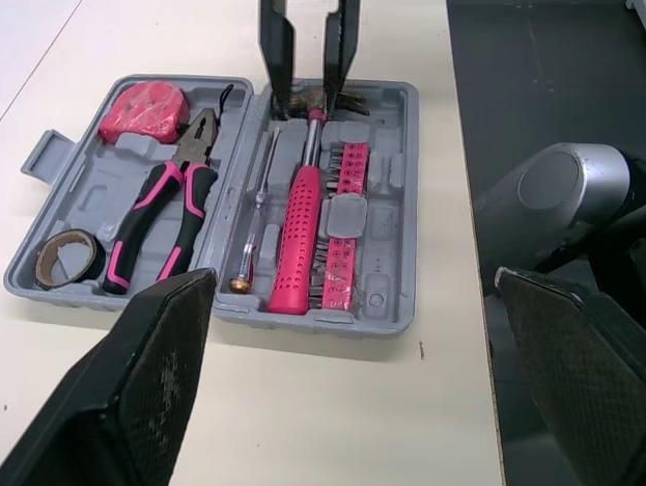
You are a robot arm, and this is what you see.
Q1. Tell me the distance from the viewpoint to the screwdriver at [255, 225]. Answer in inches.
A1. Around 10.1 inches

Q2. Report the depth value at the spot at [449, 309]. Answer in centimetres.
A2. Around 23.9 centimetres

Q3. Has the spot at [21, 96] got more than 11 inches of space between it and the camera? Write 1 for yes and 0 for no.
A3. 1

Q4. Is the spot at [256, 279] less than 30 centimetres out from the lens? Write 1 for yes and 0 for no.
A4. 1

